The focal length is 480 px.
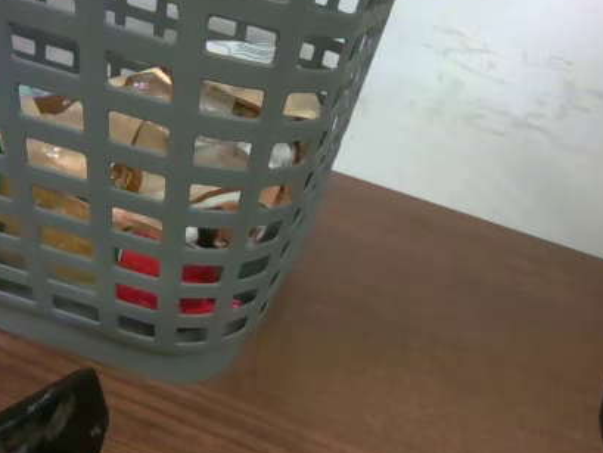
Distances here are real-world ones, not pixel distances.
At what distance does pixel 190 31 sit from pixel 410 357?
0.933ft

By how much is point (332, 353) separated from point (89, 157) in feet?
0.716

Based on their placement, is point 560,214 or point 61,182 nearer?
point 61,182

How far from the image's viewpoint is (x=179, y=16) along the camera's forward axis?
0.544ft

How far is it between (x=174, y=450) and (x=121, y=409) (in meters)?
0.041

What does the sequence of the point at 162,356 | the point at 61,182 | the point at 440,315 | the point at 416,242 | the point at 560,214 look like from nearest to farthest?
the point at 61,182 < the point at 162,356 < the point at 440,315 < the point at 416,242 < the point at 560,214

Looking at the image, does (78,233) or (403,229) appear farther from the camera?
(403,229)

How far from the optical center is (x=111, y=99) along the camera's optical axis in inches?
7.52

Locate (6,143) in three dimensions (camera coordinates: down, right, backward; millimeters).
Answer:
(-35, -122, -213)

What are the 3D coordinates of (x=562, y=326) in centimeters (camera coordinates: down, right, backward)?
(9.8, 25.3, -43.7)

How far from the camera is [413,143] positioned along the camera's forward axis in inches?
23.18

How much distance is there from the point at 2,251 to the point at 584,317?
19.28 inches

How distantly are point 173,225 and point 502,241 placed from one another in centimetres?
46.0

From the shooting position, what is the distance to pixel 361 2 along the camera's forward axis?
0.563ft

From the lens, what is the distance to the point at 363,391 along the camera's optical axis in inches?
12.83

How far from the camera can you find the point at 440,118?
565mm

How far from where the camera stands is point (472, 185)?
592 mm

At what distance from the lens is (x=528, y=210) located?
1.927 feet

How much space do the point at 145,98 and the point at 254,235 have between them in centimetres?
8.6

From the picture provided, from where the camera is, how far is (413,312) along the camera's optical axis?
0.412 metres

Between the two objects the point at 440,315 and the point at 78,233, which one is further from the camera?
the point at 440,315

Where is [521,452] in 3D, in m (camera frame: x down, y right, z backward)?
(0.151, 0.147, -0.305)

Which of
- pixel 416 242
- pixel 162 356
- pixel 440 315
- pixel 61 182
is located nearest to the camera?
pixel 61 182
